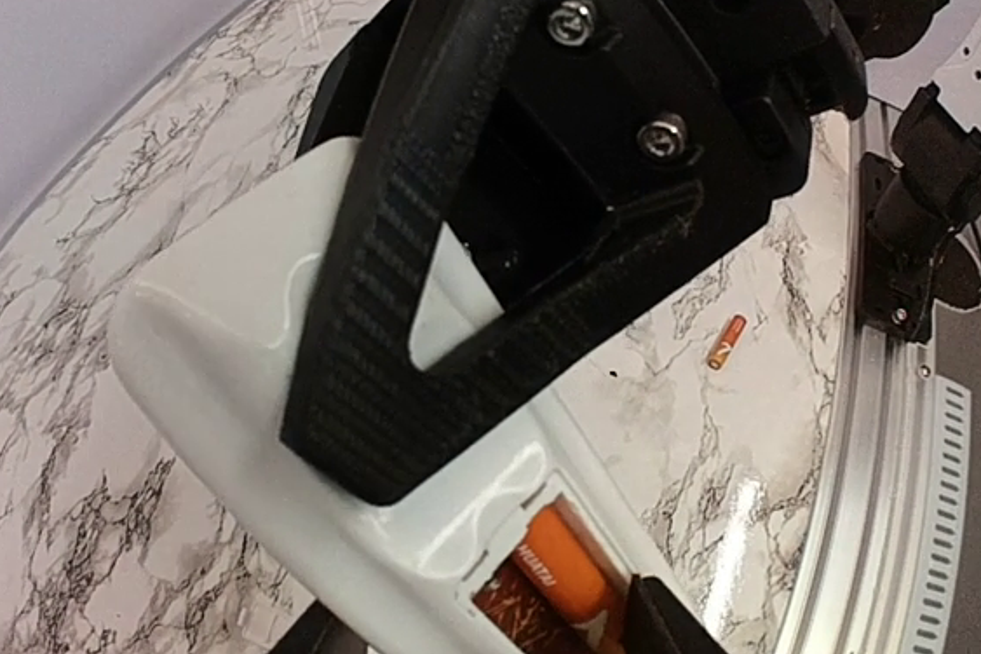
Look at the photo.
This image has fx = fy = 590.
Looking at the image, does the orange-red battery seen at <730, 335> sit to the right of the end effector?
Yes
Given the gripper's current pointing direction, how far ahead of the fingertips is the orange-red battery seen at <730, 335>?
Approx. 26.6 cm
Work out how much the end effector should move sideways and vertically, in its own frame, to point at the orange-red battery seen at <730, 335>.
Right: 15.9 cm, down: 8.3 cm
